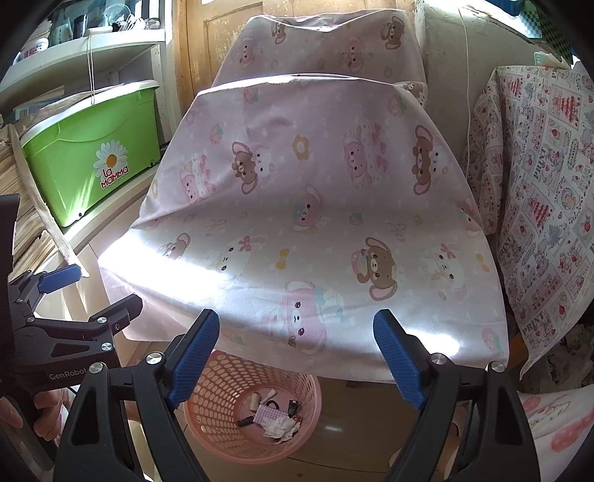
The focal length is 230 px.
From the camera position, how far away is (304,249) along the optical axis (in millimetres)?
274

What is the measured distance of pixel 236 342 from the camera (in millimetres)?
212

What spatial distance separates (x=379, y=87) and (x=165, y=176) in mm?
352

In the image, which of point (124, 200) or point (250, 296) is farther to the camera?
point (124, 200)

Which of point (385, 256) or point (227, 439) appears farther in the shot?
point (227, 439)

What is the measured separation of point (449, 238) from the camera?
276mm

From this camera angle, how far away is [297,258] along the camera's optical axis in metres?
0.263

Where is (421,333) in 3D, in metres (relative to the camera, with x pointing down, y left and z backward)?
(0.075, -0.114, -0.175)

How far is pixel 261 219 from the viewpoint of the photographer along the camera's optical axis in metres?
0.332

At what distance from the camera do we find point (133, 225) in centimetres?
34.6

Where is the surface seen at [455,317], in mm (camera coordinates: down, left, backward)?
(67, -159, -181)

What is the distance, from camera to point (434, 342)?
165 mm

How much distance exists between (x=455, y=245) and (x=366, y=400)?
441 millimetres

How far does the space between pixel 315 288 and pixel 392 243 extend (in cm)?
12.4

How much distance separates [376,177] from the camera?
29.5cm

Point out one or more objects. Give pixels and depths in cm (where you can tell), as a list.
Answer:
- patterned cloth (538, 204)
- paper (278, 426): 40.2 cm

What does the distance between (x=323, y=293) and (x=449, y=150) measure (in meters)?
0.272

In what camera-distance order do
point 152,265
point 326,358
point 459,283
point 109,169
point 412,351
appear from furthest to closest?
point 109,169 → point 152,265 → point 459,283 → point 326,358 → point 412,351
